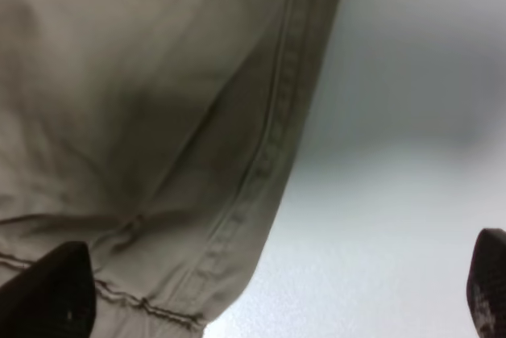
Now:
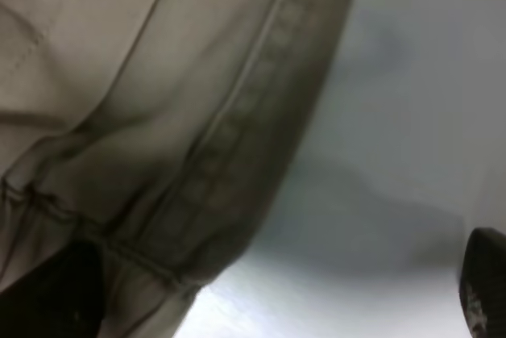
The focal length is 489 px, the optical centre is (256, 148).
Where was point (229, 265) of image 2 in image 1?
[221, 314]
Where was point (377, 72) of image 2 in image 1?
[311, 182]
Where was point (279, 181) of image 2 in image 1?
[254, 254]
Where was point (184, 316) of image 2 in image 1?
out of view
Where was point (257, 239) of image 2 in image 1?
[240, 294]
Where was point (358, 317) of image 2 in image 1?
out of view
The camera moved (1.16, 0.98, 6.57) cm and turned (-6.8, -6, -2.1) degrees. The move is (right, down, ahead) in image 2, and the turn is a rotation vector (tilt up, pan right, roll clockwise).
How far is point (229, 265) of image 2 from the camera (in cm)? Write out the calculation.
Same point in image 1: (221, 314)
Lens distortion: small
Corrected for the turn = (221, 314) rotated by (6.8, 6, 2.1) degrees = (268, 251)
Disparity in x = 268 − 229 = 39 px
Pixels from centre = 268 − 256 = 12 px
Depth = (focal length × move right − pixels from centre × move ahead) / disparity = (489 × 1.16 − 12 × 6.57) / 39 = (567.24 − 78.84) / 39 = 488.4 / 39 = 12.5 cm
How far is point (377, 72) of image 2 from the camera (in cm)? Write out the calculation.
Same point in image 1: (311, 182)
Lens distortion: small
Corrected for the turn = (311, 182) rotated by (6.8, 6, 2.1) degrees = (363, 127)
Disparity in y = 127 − 72 = 55 px
Pixels from centre = 127 − 148 = -21 px
Depth = (focal length × move down − pixels from centre × move ahead) / disparity = (489 × 0.98 − (-21) × 6.57) / 55 = (479.22 − (-137.97)) / 55 = 617.19 / 55 = 11.2 cm
